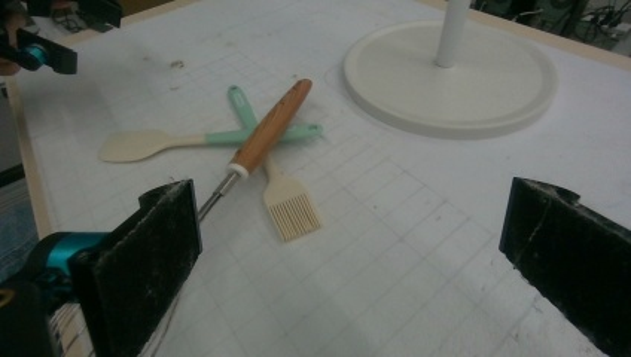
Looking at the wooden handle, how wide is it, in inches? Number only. 0.7
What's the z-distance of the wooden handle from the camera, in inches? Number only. 9.2
